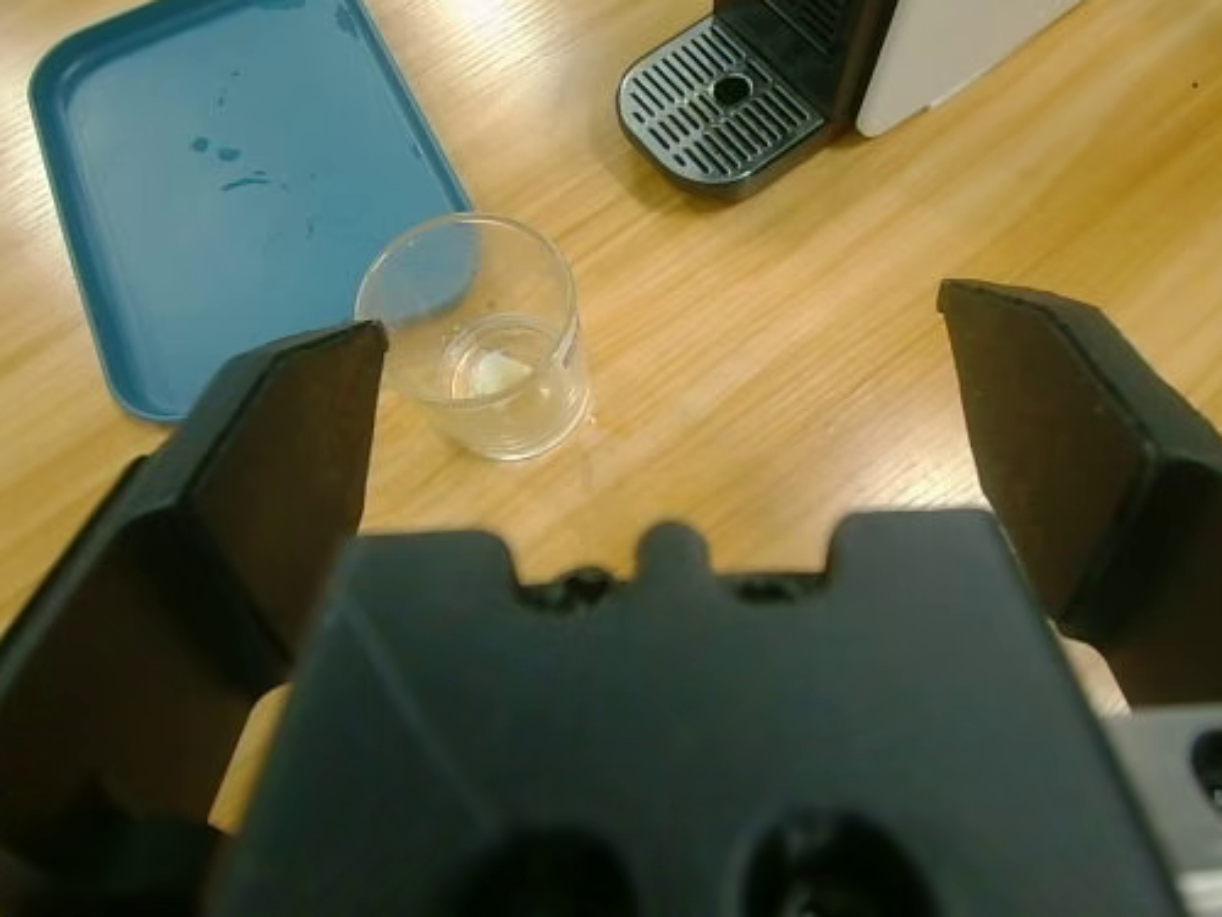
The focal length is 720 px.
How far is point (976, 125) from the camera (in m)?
0.364
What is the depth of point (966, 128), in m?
0.364
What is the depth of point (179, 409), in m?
0.312
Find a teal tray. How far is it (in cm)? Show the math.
Position in the image: (226, 184)
Endpoints: (69, 258), (402, 78)
Size in pixels = √((402 - 69)² + (258 - 78)²) = 379 px
Physical size ≈ 17.5 cm
Depth = focal length × physical size / size in pixels = 720 × 17.5 / 379 = 33.2 cm
